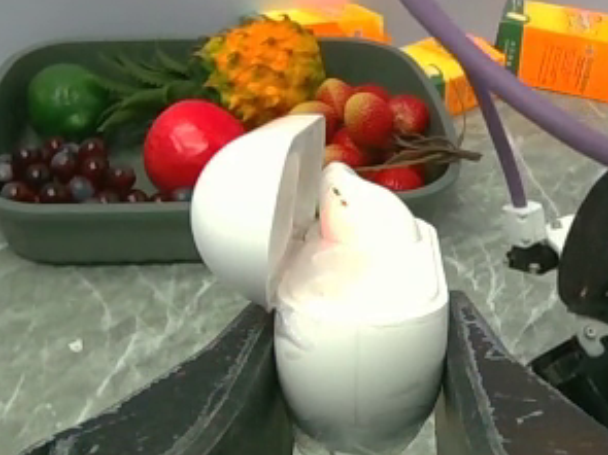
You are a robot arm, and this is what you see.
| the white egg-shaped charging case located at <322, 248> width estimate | 5 cm |
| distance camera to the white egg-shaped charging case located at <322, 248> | 13 cm |
